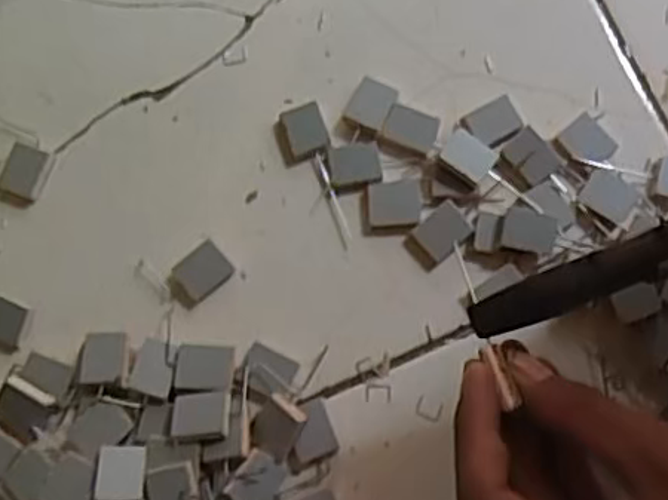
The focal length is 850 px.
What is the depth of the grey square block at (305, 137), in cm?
40.7
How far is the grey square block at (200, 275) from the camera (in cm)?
39.3
